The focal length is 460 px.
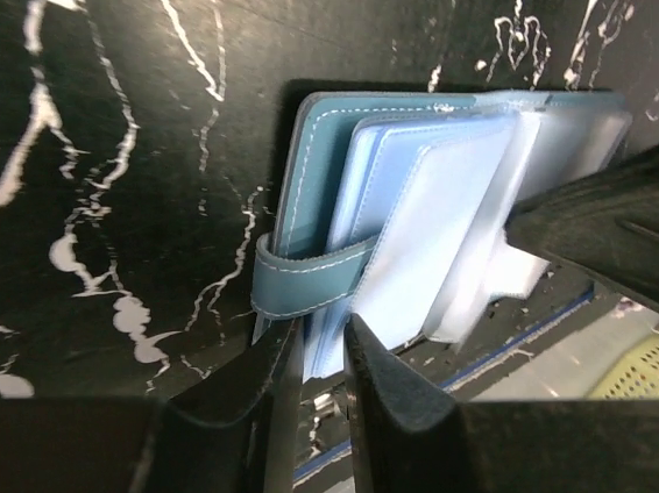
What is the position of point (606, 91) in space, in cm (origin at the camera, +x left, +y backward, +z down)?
(-11.1, -18.3, -6.2)

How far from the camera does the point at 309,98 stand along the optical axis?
0.104m

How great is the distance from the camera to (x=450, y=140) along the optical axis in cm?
12.7

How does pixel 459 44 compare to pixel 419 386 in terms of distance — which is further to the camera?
pixel 459 44

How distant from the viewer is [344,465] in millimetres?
278

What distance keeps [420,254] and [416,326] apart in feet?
0.142

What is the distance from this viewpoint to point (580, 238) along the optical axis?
161 mm

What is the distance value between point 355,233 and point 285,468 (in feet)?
0.203

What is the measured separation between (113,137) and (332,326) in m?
0.081

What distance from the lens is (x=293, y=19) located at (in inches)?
3.74

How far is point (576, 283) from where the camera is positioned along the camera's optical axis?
12.93 inches

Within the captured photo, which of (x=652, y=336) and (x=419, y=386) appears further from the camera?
(x=652, y=336)

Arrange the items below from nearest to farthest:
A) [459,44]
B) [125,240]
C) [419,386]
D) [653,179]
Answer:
[419,386], [125,240], [459,44], [653,179]

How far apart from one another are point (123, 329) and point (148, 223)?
33 millimetres

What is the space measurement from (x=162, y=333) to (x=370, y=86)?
0.087 m

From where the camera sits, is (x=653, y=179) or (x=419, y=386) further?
(x=653, y=179)

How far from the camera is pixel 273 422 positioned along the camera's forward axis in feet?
0.215

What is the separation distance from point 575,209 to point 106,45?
0.482ft

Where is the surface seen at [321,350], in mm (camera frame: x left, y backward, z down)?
(2, -146, 33)

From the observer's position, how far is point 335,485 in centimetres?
29.7

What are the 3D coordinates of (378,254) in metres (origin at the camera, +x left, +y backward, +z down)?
(-0.015, -0.135, 0.002)

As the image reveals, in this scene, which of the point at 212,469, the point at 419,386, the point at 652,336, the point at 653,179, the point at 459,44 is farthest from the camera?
the point at 652,336

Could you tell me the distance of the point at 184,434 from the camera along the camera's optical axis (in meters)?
0.038
